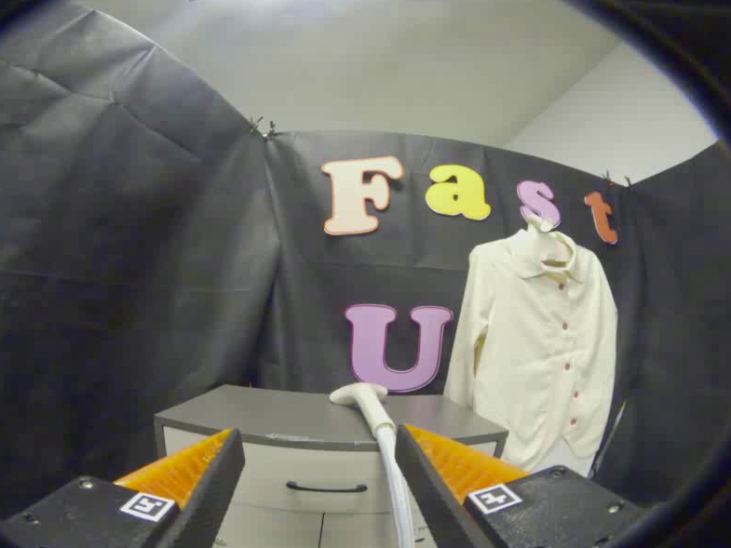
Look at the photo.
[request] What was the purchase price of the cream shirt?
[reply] The photo cannot show this.
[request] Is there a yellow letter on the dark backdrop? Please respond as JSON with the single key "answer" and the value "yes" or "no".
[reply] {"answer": "yes"}
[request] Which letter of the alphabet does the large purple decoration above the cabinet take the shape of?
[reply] The letter U.
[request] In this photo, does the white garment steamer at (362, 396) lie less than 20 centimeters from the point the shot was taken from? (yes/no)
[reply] no
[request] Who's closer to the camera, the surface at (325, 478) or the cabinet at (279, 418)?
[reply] the surface at (325, 478)
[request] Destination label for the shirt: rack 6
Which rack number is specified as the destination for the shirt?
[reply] The shirt's specified destination is rack 6.
